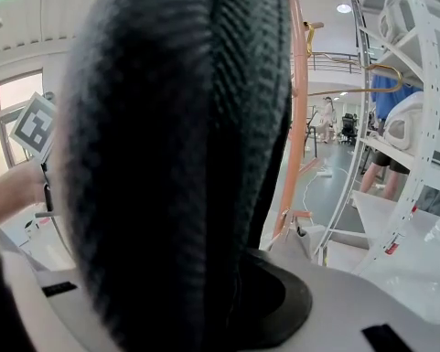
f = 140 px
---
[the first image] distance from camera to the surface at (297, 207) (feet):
4.1
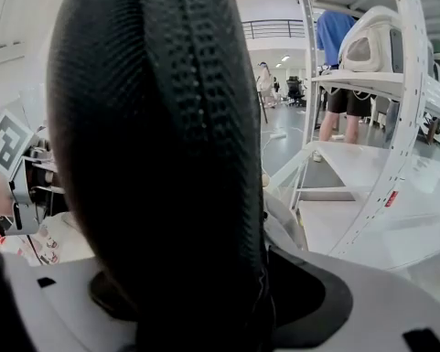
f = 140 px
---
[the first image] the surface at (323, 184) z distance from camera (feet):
5.2
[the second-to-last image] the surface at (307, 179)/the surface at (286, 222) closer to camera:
surface at (286, 222)
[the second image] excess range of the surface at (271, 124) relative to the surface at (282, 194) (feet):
4.6
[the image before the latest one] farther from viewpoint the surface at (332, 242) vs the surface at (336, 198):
surface at (336, 198)
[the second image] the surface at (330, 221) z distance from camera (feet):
2.7
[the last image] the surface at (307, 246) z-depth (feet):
2.4
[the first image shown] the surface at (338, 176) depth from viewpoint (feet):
5.8
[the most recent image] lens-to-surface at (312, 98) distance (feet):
2.0
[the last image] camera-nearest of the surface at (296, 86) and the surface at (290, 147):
surface at (290, 147)
